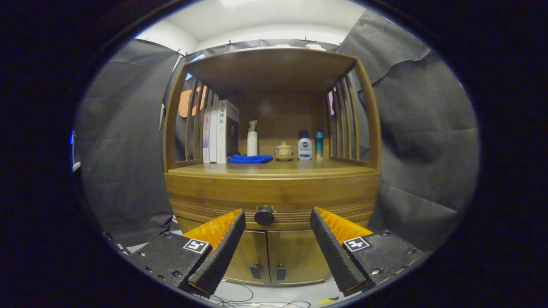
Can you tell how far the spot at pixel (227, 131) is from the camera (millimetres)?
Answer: 479 millimetres, roughly.
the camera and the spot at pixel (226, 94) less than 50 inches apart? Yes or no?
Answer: Yes.
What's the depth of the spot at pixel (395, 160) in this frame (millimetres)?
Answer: Depth: 582 millimetres.
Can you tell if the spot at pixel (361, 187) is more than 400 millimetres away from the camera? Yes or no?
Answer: No.
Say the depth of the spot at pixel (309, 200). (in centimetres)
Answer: Depth: 27.2 centimetres.
